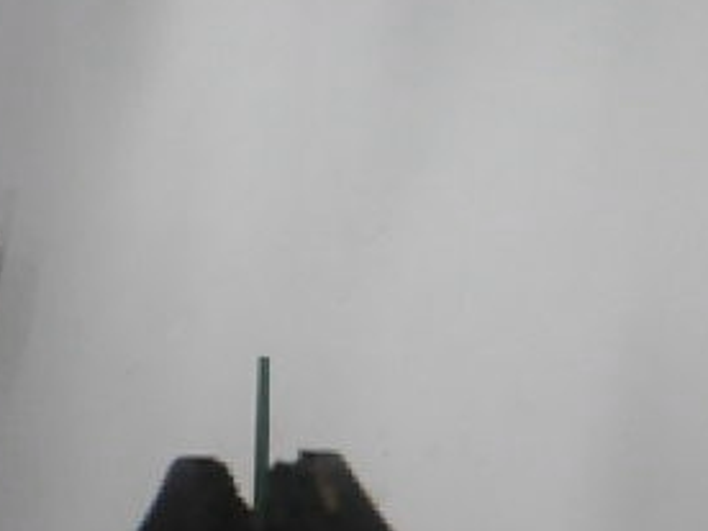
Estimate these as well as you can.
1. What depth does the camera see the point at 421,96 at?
The point at 421,96 sits about 12.9 in away.
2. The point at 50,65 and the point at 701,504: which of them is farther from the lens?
The point at 50,65 is more distant.
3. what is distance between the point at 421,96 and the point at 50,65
Somewhere around 4.1 in.
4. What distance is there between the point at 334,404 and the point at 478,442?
About 1.4 in.
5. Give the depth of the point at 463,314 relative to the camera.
Maybe 12.0 in.
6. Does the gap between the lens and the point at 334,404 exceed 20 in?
No
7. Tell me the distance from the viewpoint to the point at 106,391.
Maybe 12.2 in.
